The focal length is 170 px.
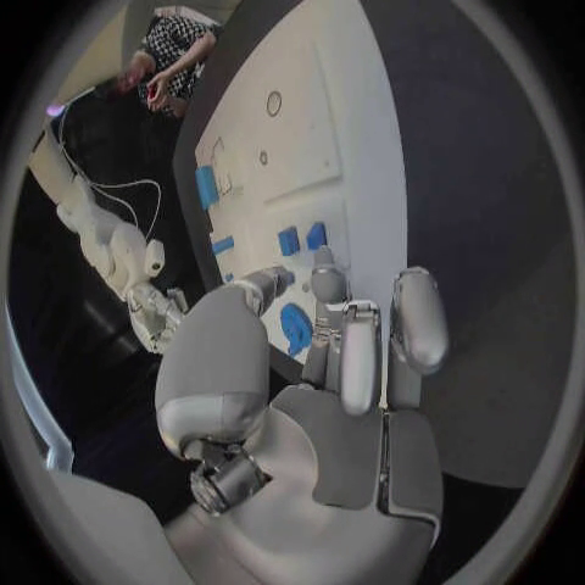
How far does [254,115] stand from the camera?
151 mm

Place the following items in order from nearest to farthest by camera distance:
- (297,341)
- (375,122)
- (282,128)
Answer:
1. (375,122)
2. (282,128)
3. (297,341)

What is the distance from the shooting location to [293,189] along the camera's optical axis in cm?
15.7

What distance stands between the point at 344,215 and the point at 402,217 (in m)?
0.05

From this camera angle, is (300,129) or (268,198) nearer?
(300,129)

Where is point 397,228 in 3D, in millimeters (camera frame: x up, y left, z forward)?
(42, -86, 116)

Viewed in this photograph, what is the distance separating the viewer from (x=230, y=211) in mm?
261

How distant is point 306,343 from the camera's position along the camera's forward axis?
0.744ft

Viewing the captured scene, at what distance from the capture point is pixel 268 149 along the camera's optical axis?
6.19 inches

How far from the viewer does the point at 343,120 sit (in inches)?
4.18

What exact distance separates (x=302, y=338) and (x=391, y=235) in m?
0.16

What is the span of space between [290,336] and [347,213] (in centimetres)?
16.4

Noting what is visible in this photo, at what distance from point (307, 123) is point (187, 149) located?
1.357 ft

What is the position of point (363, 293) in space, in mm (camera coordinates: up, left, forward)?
(-1, -70, 157)

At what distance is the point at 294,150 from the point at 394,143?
92mm

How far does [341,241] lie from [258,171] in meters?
0.12

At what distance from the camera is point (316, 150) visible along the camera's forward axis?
126 mm

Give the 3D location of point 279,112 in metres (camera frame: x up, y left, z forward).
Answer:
(0.149, 0.015, 0.131)

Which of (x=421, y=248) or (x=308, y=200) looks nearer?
(x=421, y=248)

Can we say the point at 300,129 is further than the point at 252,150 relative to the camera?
No

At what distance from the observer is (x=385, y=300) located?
144 mm

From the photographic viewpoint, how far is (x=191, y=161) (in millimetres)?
326

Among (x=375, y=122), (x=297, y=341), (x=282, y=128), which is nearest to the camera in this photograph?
(x=375, y=122)
